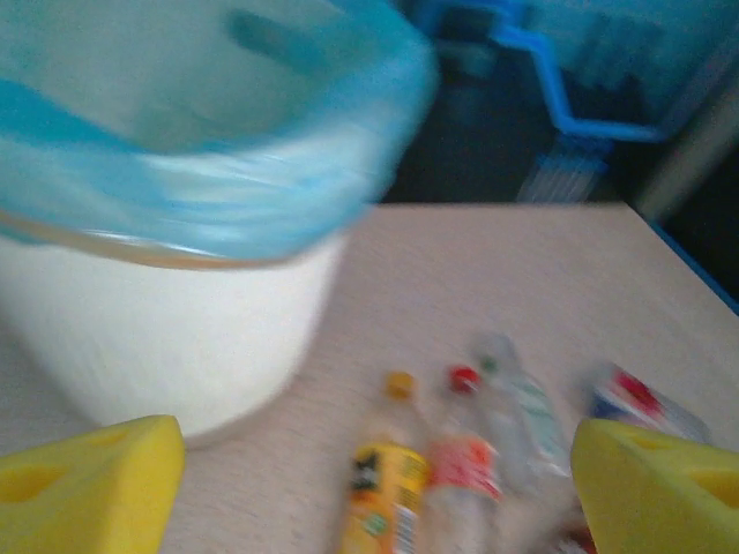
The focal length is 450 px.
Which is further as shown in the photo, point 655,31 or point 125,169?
point 655,31

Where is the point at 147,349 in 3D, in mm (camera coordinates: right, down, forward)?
(-124, 41, 249)

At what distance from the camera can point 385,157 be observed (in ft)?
0.760

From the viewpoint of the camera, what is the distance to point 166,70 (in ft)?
1.175

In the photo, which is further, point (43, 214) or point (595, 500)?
point (43, 214)

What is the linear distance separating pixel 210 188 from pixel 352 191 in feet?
0.241

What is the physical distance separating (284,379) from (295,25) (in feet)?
0.913

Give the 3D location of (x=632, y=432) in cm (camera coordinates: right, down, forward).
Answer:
(4.8, 2.8, 8.1)

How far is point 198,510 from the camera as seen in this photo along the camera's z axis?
0.348 meters

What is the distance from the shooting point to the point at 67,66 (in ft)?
1.014

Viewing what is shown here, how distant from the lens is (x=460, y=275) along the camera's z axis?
604mm

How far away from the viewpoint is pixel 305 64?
1.064ft

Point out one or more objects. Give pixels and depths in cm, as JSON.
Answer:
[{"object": "orange-labelled bottle", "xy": [387, 502], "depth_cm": 32.8}]

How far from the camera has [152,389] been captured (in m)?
0.287

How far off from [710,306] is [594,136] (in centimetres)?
31.8

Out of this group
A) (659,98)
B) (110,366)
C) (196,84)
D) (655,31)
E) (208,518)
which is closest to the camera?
(110,366)

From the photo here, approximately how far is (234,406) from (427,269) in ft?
1.087

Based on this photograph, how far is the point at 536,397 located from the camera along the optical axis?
42.2cm
